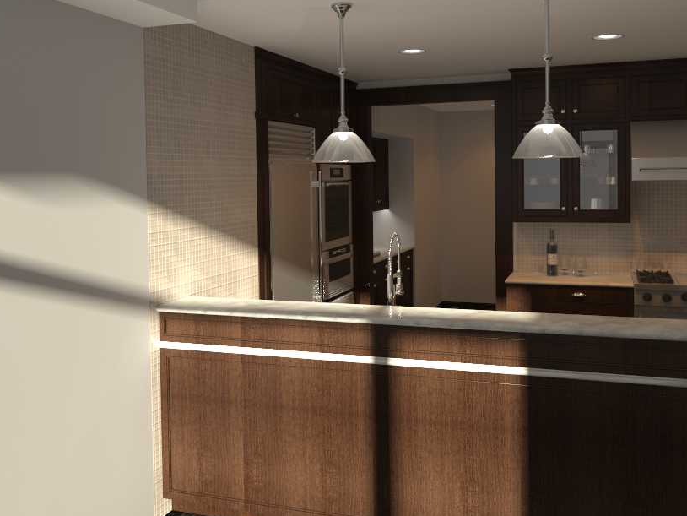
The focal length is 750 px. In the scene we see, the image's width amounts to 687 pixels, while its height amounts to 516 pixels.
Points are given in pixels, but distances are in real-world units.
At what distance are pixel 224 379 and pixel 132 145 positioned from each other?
4.06 ft

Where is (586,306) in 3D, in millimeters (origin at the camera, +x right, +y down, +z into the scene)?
(1849, 367, 5746)

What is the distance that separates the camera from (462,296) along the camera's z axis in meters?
10.3

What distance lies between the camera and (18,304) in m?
2.90

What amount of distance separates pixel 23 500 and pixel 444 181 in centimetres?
790

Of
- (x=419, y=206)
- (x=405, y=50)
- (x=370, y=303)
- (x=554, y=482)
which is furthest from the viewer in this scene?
(x=419, y=206)

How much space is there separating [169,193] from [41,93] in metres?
1.02

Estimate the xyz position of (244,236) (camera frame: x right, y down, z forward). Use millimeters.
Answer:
(-628, -135, 4710)

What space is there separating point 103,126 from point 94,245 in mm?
542

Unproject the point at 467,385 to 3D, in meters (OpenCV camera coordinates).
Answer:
(0.55, 0.56, 3.35)

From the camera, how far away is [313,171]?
580 cm

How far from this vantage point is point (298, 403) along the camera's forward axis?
11.9 feet

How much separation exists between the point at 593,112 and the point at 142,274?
3.88m

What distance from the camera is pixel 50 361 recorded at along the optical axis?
308cm

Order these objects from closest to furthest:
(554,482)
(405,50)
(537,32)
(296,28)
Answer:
(554,482)
(296,28)
(537,32)
(405,50)

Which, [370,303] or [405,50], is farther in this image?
[370,303]

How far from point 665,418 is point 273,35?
116 inches

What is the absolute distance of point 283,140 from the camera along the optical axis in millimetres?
5314

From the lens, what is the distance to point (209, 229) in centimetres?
429

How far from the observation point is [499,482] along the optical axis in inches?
132

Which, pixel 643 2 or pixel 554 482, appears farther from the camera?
pixel 643 2

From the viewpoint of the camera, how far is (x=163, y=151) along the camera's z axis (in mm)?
3802
